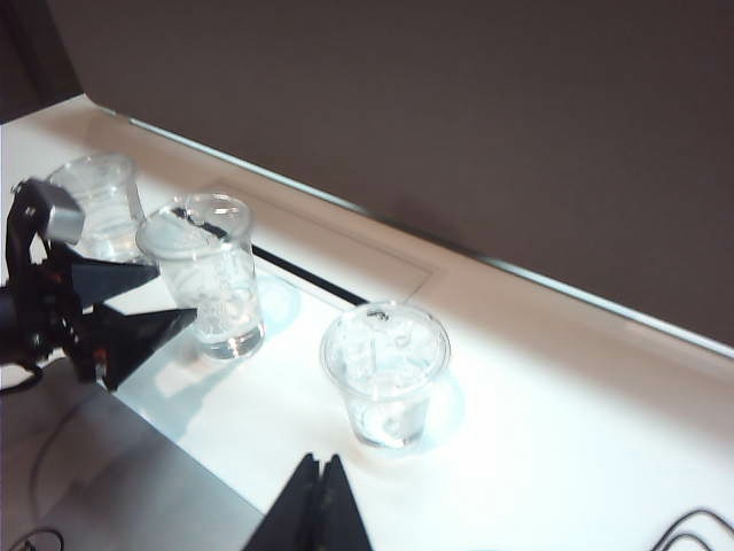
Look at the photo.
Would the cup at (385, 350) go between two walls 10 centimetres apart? Yes
